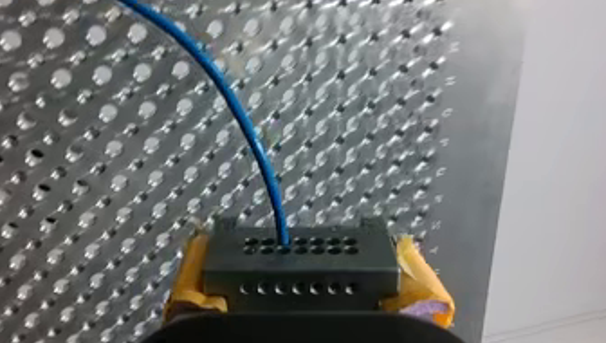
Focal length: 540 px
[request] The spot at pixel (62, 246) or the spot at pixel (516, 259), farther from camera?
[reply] the spot at pixel (516, 259)
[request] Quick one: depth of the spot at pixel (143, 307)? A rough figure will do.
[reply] 337 mm
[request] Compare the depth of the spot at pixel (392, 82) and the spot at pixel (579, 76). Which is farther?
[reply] the spot at pixel (579, 76)
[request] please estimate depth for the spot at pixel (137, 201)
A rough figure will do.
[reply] 311 mm
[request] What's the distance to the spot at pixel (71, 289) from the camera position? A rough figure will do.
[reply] 319 mm
